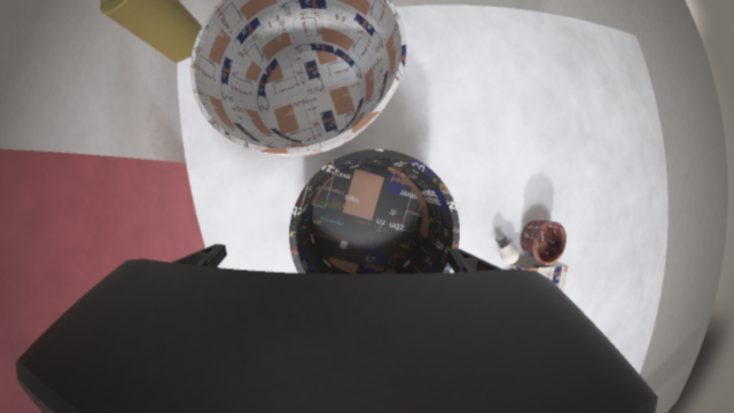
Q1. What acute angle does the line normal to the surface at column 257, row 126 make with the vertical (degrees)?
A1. 75

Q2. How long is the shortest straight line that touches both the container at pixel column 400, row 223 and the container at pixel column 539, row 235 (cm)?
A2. 11.1

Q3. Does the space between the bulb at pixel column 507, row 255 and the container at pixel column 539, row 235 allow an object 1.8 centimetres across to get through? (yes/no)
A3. no

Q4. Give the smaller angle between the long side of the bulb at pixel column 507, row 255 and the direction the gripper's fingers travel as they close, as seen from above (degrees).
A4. 52

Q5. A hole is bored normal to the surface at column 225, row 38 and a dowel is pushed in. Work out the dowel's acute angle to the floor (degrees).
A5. 5

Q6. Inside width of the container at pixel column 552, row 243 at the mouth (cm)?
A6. 4.2

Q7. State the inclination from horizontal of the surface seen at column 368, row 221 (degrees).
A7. 0

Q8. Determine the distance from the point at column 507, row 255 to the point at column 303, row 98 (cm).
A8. 25.1

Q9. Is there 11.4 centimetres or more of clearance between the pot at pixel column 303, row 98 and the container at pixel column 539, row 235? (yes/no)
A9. yes

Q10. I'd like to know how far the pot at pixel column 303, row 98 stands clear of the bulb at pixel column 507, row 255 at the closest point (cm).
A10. 17.1

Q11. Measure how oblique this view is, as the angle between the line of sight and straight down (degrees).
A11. 7

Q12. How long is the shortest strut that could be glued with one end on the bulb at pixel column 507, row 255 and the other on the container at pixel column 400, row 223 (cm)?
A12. 7.5

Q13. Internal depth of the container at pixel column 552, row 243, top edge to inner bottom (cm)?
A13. 2.6

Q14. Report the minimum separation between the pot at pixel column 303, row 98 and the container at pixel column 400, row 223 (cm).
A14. 0.7

